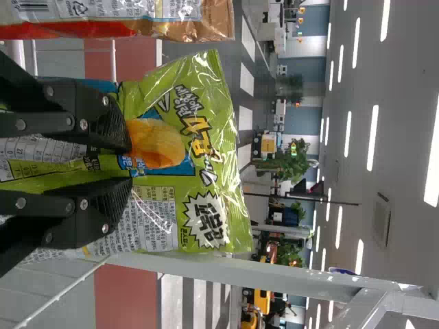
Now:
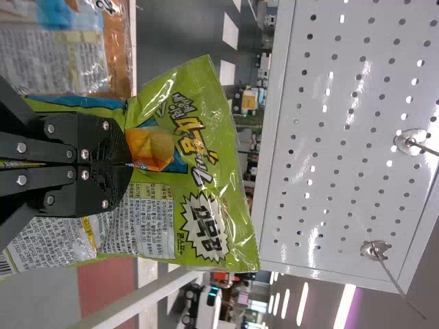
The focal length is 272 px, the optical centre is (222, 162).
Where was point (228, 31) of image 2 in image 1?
[244, 80]
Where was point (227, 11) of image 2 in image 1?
[243, 62]
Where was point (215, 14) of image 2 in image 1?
[233, 64]
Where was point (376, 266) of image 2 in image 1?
out of view
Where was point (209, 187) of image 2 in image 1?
moved
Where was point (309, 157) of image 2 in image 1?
out of view
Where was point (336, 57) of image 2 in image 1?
out of view
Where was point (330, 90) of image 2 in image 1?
out of view
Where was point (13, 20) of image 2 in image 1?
out of view
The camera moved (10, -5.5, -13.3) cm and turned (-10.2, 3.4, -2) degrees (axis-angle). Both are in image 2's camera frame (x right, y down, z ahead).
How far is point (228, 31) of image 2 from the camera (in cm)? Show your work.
Match in image 1: (244, 80)
Lens distortion: small
Without the rotation = (244, 80) rotated by (10.2, -3.4, 2) degrees = (233, 25)
Shift in y = 25 - 31 = -6 px, too small to triangulate
Depth: about 545.4 cm
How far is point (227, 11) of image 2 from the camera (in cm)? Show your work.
Match in image 1: (243, 62)
Lens distortion: small
Without the rotation = (243, 62) rotated by (10.2, -3.4, 2) degrees = (233, 4)
Shift in y = 4 - 11 = -7 px, too small to triangulate
Depth: about 522.5 cm
